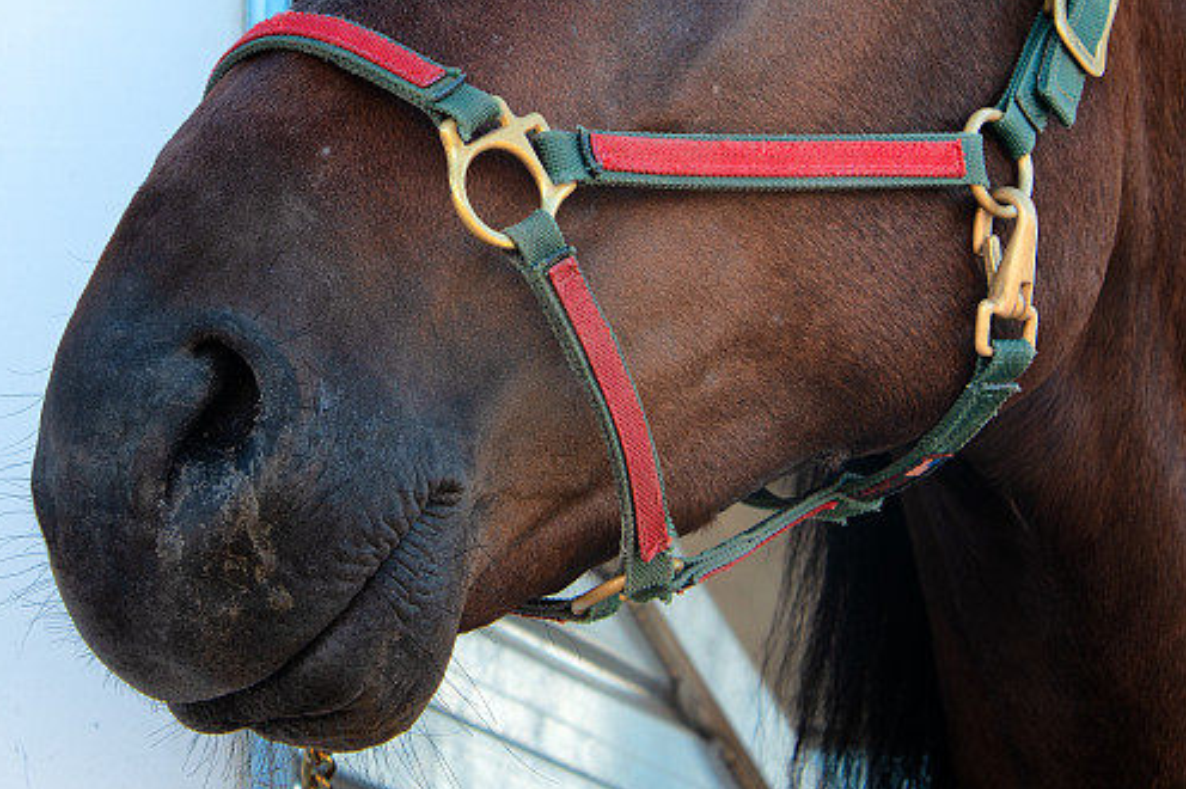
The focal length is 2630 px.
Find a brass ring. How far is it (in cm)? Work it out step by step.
Pixel: (498, 142)
Endpoints: (498, 101), (505, 249)
Size in pixels = sqrt((505 - 498)^2 + (249 - 101)^2) = 148 px
Real size: about 5.9 cm
Distance from the camera = focal length * real size / size in pixels = 2630 * 5.9 / 148 = 104.8 cm
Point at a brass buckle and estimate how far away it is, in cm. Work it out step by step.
Pixel: (1005, 264)
Endpoints: (986, 357), (1010, 187)
Size in pixels = sqrt((1010 - 986)^2 + (357 - 187)^2) = 172 px
Real size: about 7.5 cm
Distance from the camera = focal length * real size / size in pixels = 2630 * 7.5 / 172 = 114.7 cm
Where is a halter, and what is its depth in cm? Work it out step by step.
Pixel: (768, 166)
Endpoints: (539, 302), (1105, 65)
Size in pixels = sqrt((1105 - 539)^2 + (302 - 65)^2) = 614 px
Real size: about 25.6 cm
Distance from the camera = focal length * real size / size in pixels = 2630 * 25.6 / 614 = 109.7 cm
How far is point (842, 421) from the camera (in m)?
1.141
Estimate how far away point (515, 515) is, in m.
1.040
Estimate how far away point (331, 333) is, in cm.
99.4
